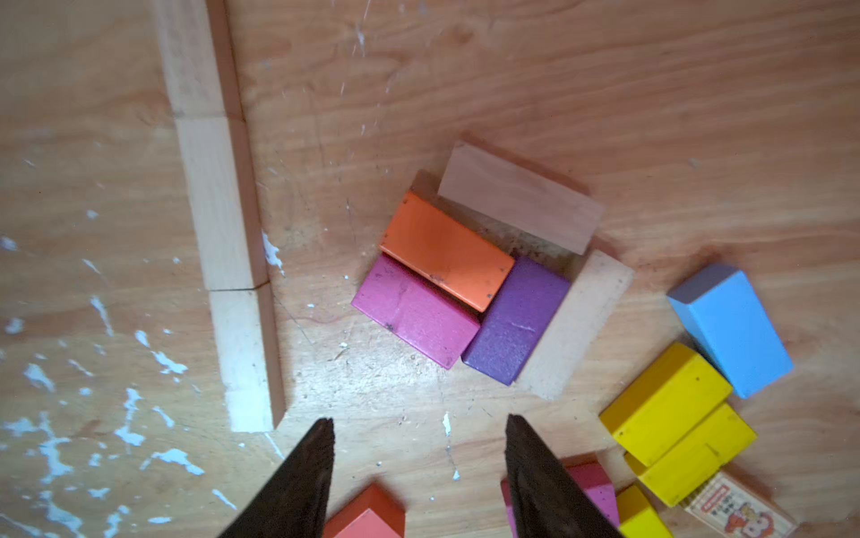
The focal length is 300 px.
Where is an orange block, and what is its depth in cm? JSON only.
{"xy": [446, 251], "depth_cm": 14.5}
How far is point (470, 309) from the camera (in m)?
0.165
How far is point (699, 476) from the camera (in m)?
0.167
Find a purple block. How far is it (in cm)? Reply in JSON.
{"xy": [516, 321], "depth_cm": 15.2}
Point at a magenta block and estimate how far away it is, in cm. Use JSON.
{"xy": [415, 310], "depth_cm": 15.1}
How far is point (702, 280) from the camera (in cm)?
15.4
